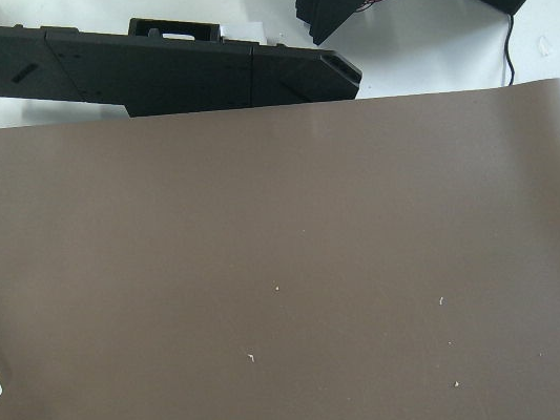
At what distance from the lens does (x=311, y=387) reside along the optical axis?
41.4 centimetres

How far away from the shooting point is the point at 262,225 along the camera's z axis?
0.45m

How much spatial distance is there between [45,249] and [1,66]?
0.20 meters

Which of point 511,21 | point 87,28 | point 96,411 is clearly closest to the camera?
point 96,411

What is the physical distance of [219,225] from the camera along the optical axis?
1.468 ft

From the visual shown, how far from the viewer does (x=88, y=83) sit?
0.50 meters

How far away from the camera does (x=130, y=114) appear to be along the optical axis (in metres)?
0.57

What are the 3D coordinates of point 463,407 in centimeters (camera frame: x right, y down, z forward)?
(15.7, 17.0, 41.8)

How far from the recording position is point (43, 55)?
45.7cm

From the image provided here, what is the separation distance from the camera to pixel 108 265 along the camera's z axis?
1.413 feet

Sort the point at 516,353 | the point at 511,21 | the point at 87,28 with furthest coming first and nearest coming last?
the point at 511,21 → the point at 87,28 → the point at 516,353

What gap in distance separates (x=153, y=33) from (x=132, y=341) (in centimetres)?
28.0

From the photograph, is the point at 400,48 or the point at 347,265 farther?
the point at 400,48

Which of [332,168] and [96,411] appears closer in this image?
[96,411]

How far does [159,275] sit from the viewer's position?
1.414 feet

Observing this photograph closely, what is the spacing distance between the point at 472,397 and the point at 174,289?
0.900 ft

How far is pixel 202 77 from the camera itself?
481 mm

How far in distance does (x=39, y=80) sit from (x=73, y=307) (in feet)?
0.80

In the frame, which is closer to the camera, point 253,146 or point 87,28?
point 253,146

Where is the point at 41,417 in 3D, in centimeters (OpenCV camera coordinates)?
(-19.7, 17.2, 39.3)

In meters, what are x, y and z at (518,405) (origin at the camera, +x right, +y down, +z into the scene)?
(0.205, 0.169, 0.422)

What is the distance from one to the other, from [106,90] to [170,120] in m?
0.10

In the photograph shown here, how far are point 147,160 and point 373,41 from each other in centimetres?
34.5
